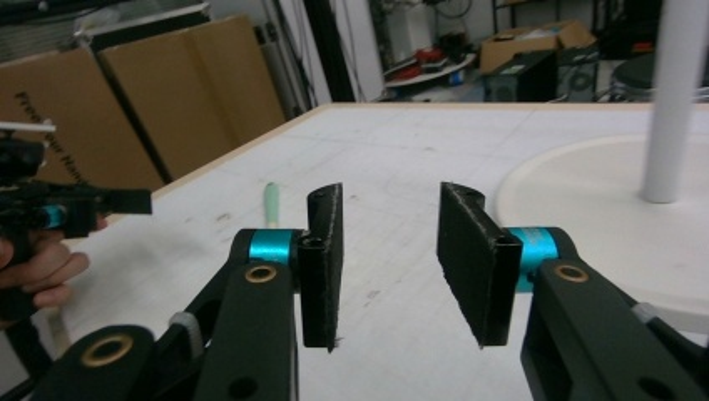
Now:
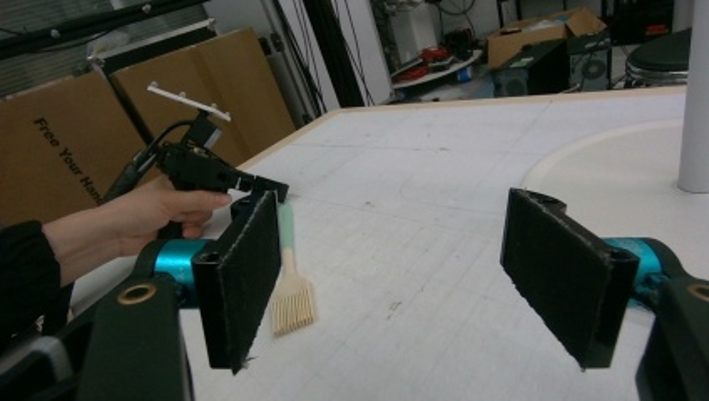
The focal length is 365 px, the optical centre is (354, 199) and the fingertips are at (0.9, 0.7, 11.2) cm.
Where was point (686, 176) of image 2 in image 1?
[649, 186]
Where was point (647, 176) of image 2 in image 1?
[615, 185]
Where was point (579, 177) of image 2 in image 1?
[553, 183]
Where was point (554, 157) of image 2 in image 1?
[532, 163]
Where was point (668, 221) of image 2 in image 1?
[627, 227]
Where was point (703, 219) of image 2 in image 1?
[657, 227]
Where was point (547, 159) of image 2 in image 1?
[526, 164]
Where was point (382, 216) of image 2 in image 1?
[366, 209]
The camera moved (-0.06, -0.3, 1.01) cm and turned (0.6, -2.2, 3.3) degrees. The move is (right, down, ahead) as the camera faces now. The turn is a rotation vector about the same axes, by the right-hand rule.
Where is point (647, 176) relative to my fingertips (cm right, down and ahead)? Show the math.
In image 1: (615, 185)
Lens distortion: small
Without the rotation = (615, 185) rotated by (-0.6, 2.2, -3.3) degrees = (635, 173)
Disparity in x = 635 - 647 = -12 px
Pixels from centre = 635 - 354 = 281 px
Depth = (focal length * move right - pixels from centre * move ahead) / disparity = (365 * (-0.06) - 281 * 1.01) / (-12) = (-21.9 - 283.81) / (-12) = -305.71 / (-12) = 25.5 cm
Right of the camera ~ 20.8 cm
Down from the camera ~ -1.6 cm
Offset = (right, down, depth) - fingertips = (20.8, -1.6, 25.5) - (0.9, 0.7, 11.2) = (19.9, -2.3, 14.3) cm
Is that point where the fingertips would close? no
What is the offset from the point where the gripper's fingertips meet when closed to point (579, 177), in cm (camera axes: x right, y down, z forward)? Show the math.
In image 1: (553, 183)
Lens distortion: small
Without the rotation = (553, 183) rotated by (-0.6, 2.2, -3.3) degrees = (570, 174)
Disparity in x = 570 - 579 = -9 px, too small to triangulate
Depth ~ 27.0 cm
Right of the camera ~ 16.8 cm
Down from the camera ~ -1.6 cm
Offset = (right, down, depth) - fingertips = (16.8, -1.6, 27.0) - (0.9, 0.7, 11.2) = (15.9, -2.3, 15.8) cm
Is that point where the fingertips would close? no
